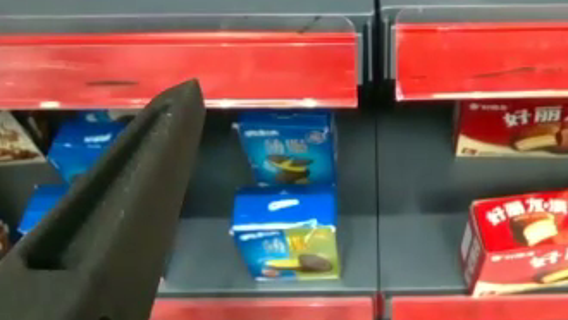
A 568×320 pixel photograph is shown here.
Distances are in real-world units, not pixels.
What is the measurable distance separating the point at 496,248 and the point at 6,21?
17.44 inches

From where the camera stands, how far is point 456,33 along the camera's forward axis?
30.8cm

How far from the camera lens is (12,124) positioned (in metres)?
0.68

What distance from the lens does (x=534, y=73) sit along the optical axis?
30.8 centimetres

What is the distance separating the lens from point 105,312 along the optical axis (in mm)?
84

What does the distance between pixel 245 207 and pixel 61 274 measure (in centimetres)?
48.4

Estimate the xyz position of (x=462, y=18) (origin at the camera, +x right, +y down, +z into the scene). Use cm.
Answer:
(10.5, -8.5, 31.5)

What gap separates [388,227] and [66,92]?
0.43 meters

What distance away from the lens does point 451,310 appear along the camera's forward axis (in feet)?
2.04

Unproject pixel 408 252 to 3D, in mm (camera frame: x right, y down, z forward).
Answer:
(145, 107, 646)

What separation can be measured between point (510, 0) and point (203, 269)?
0.45 m

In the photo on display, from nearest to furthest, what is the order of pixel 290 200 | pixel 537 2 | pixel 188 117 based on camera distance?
1. pixel 188 117
2. pixel 537 2
3. pixel 290 200

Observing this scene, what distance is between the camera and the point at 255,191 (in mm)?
573

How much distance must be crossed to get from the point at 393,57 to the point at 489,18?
0.06 metres

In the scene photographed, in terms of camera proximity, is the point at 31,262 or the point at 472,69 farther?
the point at 472,69

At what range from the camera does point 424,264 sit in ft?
2.08

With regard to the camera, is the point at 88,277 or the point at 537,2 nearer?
the point at 88,277

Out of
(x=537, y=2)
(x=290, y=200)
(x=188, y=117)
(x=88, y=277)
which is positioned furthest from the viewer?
(x=290, y=200)

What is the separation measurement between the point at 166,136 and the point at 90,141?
1.750 feet

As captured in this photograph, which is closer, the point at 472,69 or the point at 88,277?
the point at 88,277

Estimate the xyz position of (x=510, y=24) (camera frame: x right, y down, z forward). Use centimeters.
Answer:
(12.9, -7.8, 30.1)

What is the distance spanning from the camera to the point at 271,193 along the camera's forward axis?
569 millimetres

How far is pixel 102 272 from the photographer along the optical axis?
8.3cm
